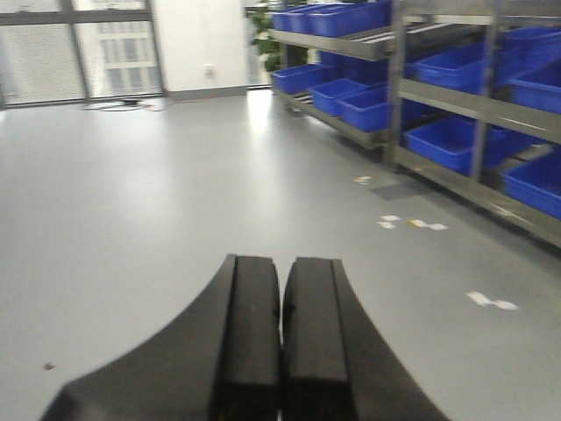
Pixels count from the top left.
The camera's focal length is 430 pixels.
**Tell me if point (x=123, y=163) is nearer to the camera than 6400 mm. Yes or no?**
yes

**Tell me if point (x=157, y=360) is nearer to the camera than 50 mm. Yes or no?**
no

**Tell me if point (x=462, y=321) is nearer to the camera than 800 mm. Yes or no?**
no

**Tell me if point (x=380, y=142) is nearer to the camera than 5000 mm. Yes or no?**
yes

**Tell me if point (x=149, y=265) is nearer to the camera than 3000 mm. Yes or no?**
yes

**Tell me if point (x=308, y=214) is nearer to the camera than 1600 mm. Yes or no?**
no

